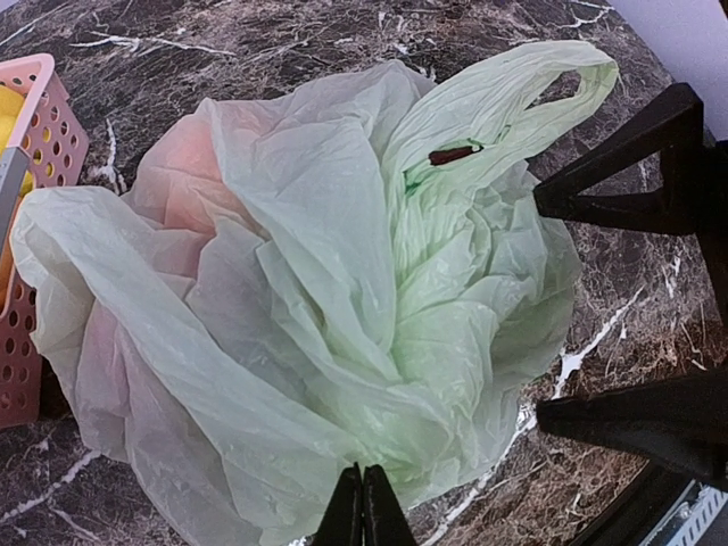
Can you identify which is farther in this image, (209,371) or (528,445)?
(528,445)

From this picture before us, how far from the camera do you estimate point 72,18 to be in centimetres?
25.3

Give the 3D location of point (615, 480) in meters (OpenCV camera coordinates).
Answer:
(0.184, 0.145, 0.205)

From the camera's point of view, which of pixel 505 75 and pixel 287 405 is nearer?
pixel 287 405

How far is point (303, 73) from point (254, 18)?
8.1 centimetres

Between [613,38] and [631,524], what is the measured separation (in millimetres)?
510

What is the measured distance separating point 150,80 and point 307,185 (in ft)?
0.71

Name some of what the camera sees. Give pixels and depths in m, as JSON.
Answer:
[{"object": "basket", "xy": [32, 125], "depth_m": 0.148}]

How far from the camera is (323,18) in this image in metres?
0.28

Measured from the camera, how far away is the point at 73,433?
17.4 centimetres

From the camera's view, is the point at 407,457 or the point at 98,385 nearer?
the point at 407,457

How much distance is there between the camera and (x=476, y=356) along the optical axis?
0.12 meters

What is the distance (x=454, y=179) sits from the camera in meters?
0.14

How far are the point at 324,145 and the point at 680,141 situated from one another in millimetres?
130

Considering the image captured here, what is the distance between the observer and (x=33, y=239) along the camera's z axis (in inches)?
4.71

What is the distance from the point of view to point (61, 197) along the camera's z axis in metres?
0.12

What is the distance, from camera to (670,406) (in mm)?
64

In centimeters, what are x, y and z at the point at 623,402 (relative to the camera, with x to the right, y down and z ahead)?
(6.4, 3.0, 7.4)
